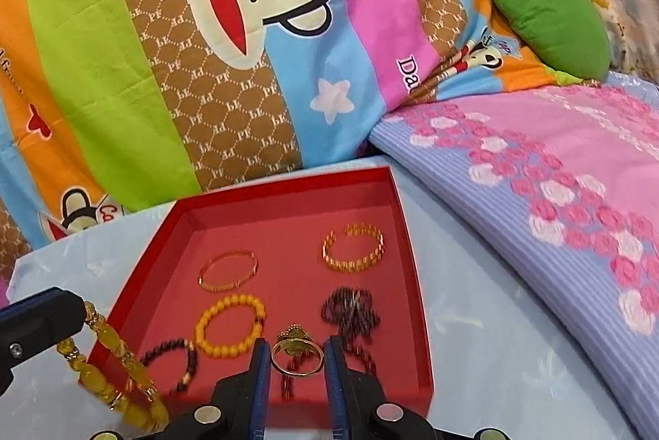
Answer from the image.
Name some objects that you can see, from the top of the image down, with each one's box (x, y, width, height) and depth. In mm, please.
1. red box: [108, 167, 325, 261]; 369 mm
2. gold bracelet: [322, 223, 63, 50]; 290 mm
3. dark bead necklace: [321, 287, 60, 56]; 246 mm
4. gold bracelet: [194, 294, 72, 64]; 254 mm

